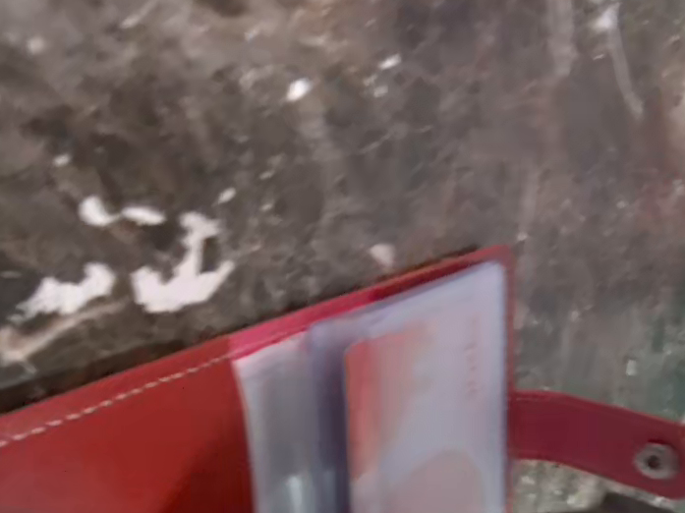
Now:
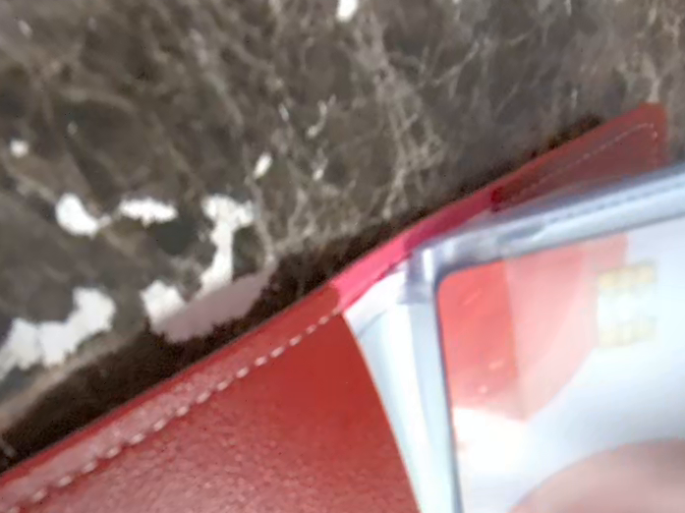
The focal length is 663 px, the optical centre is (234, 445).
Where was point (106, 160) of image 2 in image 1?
[119, 176]
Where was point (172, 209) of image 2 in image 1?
[160, 217]
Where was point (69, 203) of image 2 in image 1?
[90, 202]
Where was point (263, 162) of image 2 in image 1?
[228, 193]
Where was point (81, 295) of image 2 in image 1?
[91, 268]
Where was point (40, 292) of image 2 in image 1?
[64, 261]
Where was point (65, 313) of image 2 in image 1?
[79, 278]
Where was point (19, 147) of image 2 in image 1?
[62, 159]
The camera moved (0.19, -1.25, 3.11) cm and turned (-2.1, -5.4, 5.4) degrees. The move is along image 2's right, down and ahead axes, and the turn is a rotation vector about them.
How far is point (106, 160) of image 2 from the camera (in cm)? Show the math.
Same point in image 1: (119, 176)
Lens distortion: small, but non-square pixels can throw off triangulation
Estimated depth ≈ 7.3 cm
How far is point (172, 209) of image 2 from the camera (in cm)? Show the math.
Same point in image 1: (160, 217)
Lens distortion: small, but non-square pixels can throw off triangulation
Estimated depth ≈ 8.0 cm
